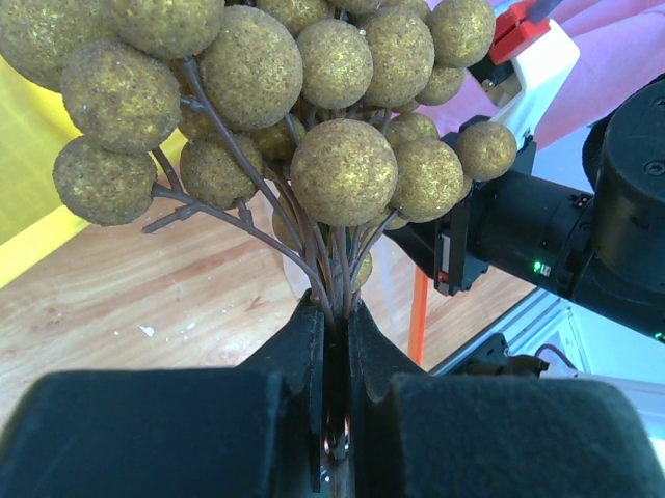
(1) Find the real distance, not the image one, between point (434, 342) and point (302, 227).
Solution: Approx. 53.0 cm.
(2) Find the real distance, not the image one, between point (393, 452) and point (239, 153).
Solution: Approx. 9.0 cm.
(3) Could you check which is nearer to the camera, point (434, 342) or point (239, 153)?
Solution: Point (239, 153).
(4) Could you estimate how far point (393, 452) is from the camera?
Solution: Approx. 3.2 cm.
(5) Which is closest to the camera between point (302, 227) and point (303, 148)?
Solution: Point (303, 148).
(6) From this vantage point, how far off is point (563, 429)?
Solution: Approx. 3.2 cm.
